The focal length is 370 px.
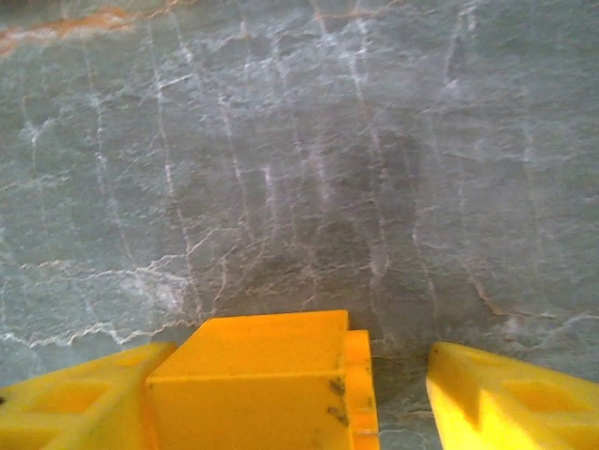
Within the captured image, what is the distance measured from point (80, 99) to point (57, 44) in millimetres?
15

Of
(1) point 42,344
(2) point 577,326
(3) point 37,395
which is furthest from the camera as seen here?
(1) point 42,344

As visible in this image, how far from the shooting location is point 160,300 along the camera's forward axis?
0.333 ft

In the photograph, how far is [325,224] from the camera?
92 millimetres

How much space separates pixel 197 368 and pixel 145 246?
4.2 cm

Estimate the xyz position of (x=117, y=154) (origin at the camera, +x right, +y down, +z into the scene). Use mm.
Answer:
(-50, -18, 98)

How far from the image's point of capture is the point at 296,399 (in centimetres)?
6.5

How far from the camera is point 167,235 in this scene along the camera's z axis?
99 millimetres

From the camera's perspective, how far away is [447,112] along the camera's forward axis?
3.34 inches

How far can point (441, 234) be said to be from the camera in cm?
8.8

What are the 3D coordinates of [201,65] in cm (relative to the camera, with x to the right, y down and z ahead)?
(-2.6, -3.9, 9.2)

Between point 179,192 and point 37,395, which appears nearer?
point 37,395

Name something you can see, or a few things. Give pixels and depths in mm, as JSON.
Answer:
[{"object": "plain yellow block", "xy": [267, 384], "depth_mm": 66}]

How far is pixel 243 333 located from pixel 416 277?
0.044 metres

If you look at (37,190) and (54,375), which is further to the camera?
(37,190)

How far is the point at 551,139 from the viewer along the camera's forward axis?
0.270 ft

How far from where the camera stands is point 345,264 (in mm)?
93

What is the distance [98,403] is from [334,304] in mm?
55
